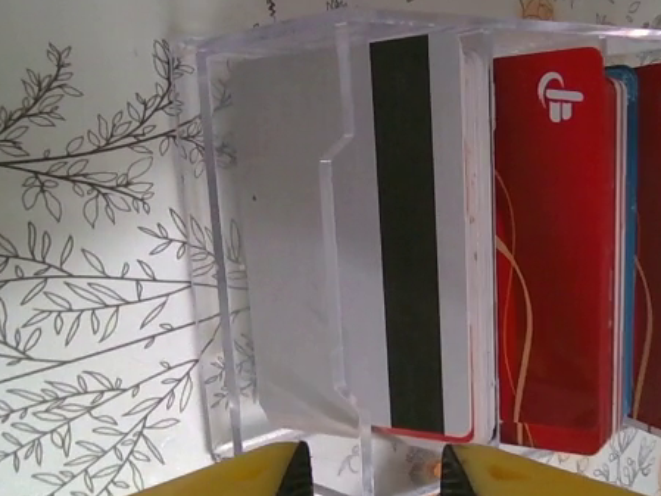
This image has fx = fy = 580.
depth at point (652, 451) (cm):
27
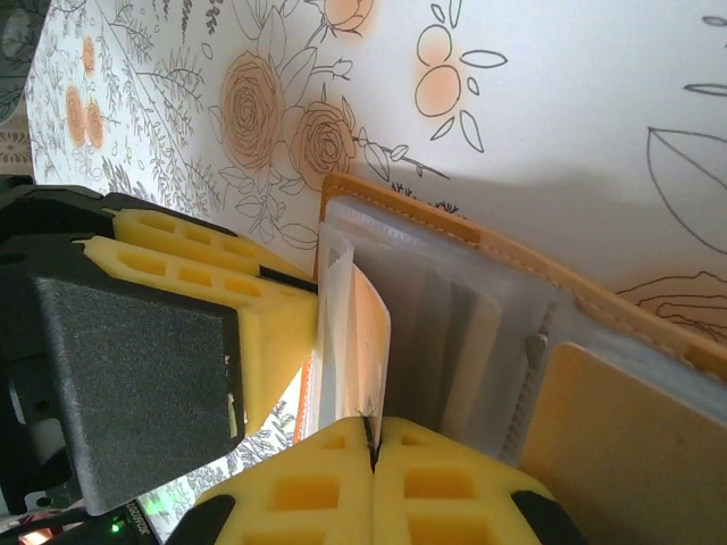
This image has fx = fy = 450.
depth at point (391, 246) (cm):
11
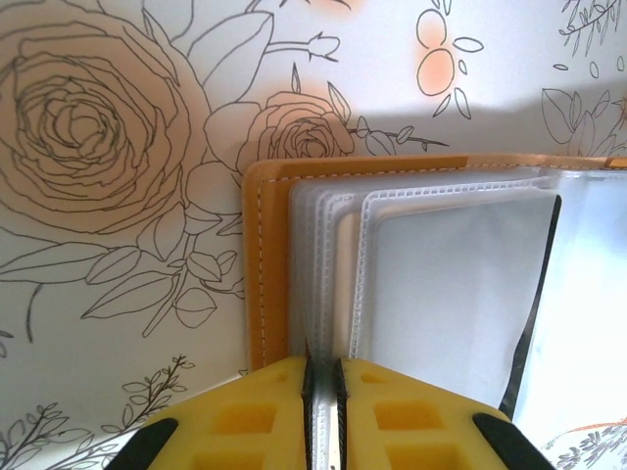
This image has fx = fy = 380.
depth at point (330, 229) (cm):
8
